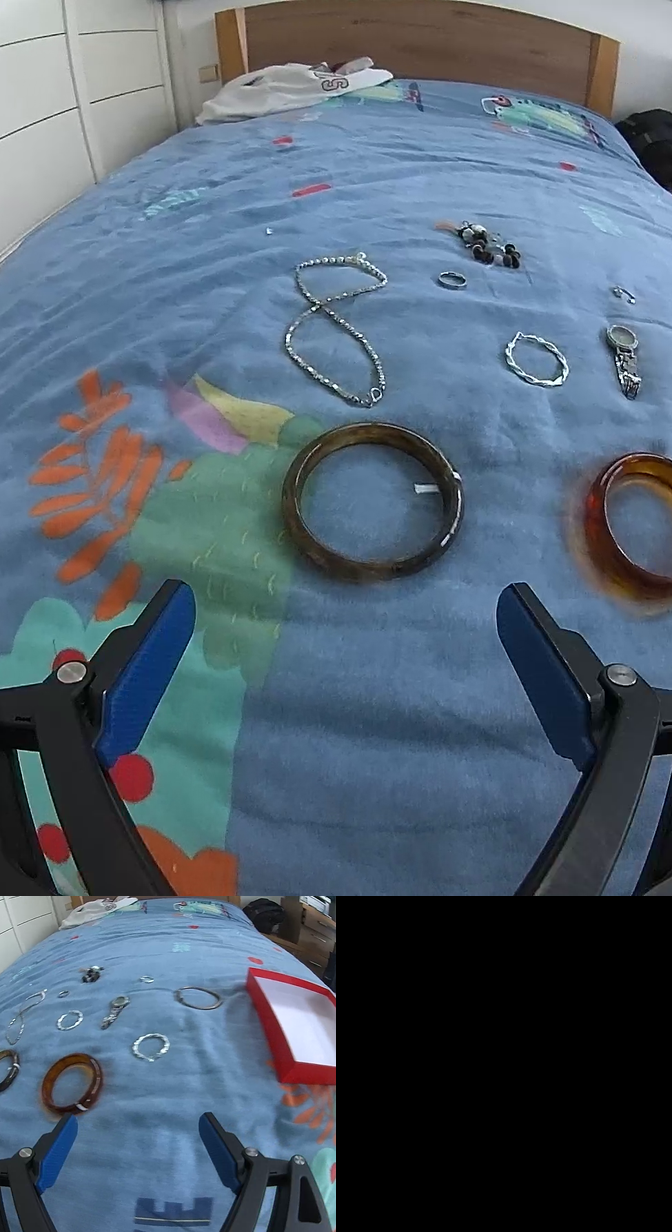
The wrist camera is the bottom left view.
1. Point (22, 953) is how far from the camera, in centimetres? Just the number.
93.6
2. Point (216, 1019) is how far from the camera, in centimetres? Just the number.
23.0
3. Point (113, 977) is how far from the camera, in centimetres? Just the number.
30.7
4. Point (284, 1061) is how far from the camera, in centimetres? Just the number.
16.9
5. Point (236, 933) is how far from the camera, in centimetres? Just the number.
59.9
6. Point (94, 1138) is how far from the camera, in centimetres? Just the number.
14.5
